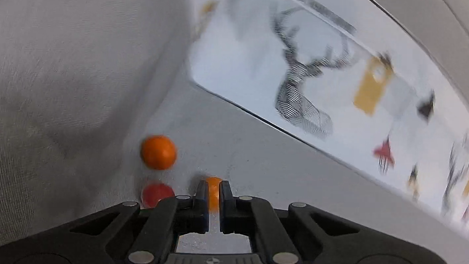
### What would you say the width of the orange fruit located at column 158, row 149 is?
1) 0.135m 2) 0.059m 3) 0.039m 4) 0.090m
3

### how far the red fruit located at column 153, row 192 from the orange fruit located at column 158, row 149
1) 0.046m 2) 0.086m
1

